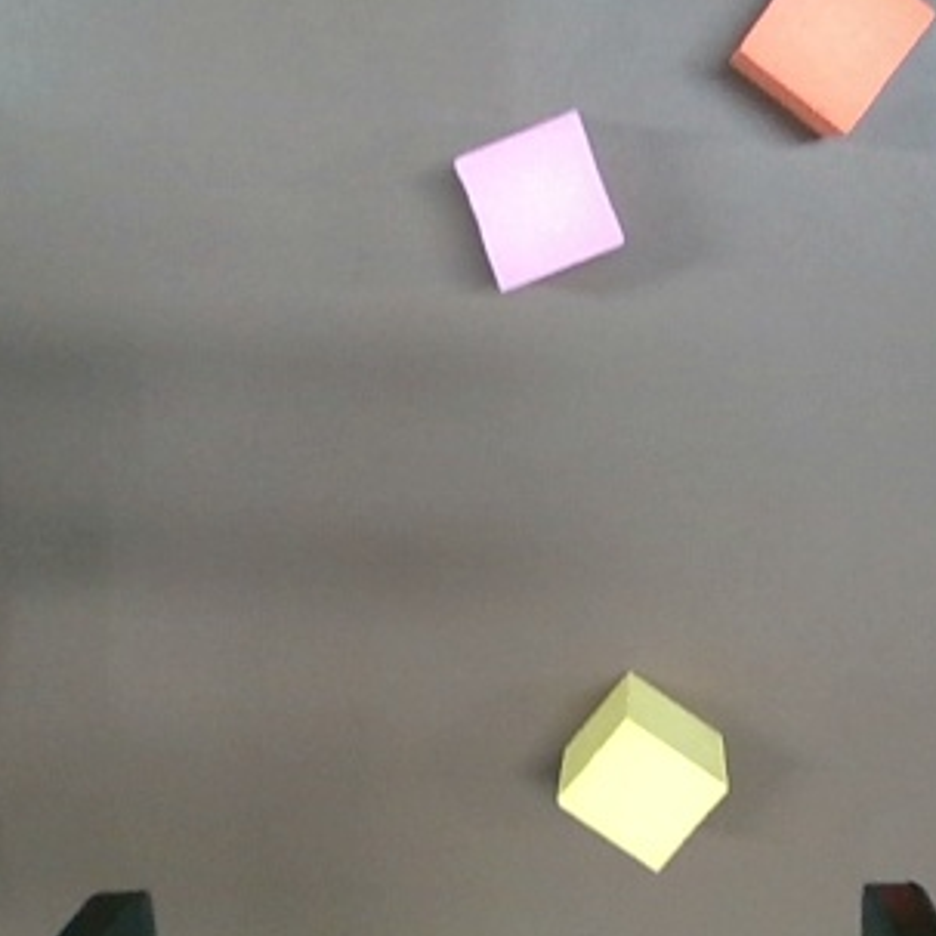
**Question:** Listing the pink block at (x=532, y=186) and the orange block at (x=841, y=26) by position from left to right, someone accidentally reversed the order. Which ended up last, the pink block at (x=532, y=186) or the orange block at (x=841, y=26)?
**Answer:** the pink block

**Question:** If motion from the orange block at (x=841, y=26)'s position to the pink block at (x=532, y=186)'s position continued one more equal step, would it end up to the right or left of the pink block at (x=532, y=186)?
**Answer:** left

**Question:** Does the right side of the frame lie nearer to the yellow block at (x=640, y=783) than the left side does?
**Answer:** yes

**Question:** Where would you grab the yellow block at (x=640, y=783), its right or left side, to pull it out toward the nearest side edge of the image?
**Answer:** right

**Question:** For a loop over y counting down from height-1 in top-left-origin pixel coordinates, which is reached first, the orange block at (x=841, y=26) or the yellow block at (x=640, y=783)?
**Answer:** the yellow block

